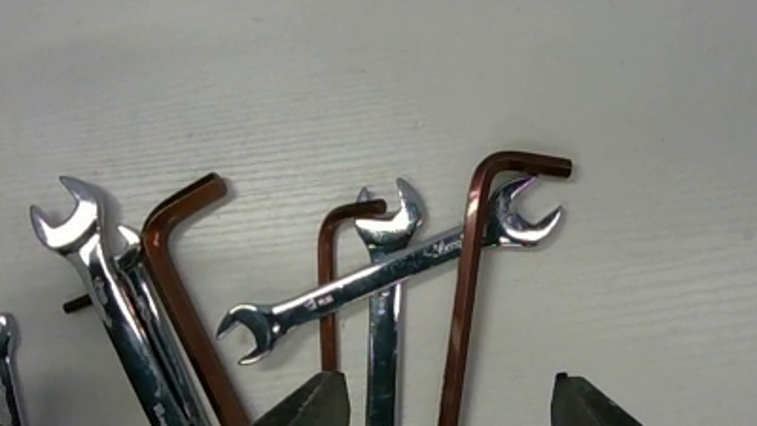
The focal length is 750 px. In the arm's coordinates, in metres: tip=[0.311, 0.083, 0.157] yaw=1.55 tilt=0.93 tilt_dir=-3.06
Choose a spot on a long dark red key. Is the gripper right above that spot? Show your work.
Long dark red key: pixel (462, 347)
Going straight down, the gripper lands at: (504, 365)
Gap right in the picture ≈ -0.016 m
Gap up in the picture ≈ 0.007 m
Picture right, in the arm's axes = (cos(yaw), sin(yaw)) = (cos(1.55), sin(1.55)) = (0.021, 1.000)
Picture up, in the arm's axes = (-sin(yaw), cos(yaw)) = (-1.000, 0.021)
Move = gap right × picture right + gap up × picture up = -0.016 × (0.021, 1.000) + 0.007 × (-1.000, 0.021) = (-0.007, -0.016) m
Goal = tip + move = (0.311, 0.083) + (-0.007, -0.016) = (0.304, 0.067) m
Distance to move = √((-0.007)² + (-0.016)²) = 0.017 m
Lined up (within 0.02 m)? 0.017 < 0.02, so yes
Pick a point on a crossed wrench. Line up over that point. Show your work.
Crossed wrench: pixel (387, 275)
Going straight down, the gripper lands at: (504, 365)
Gap right in the picture ≈ -0.047 m
Gap up in the picture ≈ 0.036 m
Picture right, in the arm's axes = (cos(yaw), sin(yaw)) = (cos(1.55), sin(1.55)) = (0.021, 1.000)
Picture up, in the arm's axes = (-sin(yaw), cos(yaw)) = (-1.000, 0.021)
Move = gap right × picture right + gap up × picture up = -0.047 × (0.021, 1.000) + 0.036 × (-1.000, 0.021) = (-0.037, -0.046) m
Goal = tip + move = (0.311, 0.083) + (-0.037, -0.046) = (0.274, 0.037) m
Distance to move = √((-0.037)² + (-0.046)²) = 0.059 m
Lined up before moving (within 0.02 m)? 0.059 ≥ 0.02, so no
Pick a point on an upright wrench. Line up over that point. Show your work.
Upright wrench: pixel (381, 385)
Going straight down, the gripper lands at: (504, 365)
Gap right in the picture ≈ -0.050 m
Gap up in the picture ≈ -0.008 m
Picture right, in the arm's axes = (cos(yaw), sin(yaw)) = (cos(1.55), sin(1.55)) = (0.021, 1.000)
Picture up, in the arm's axes = (-sin(yaw), cos(yaw)) = (-1.000, 0.021)
Move = gap right × picture right + gap up × picture up = -0.050 × (0.021, 1.000) + (-0.008) × (-1.000, 0.021) = (0.007, -0.050) m
Goal = tip + move = (0.311, 0.083) + (0.007, -0.050) = (0.318, 0.033) m
Distance to move = √(0.007² + (-0.050)²) = 0.050 m
Lined up before moving (within 0.02 m)? 0.050 ≥ 0.02, so no
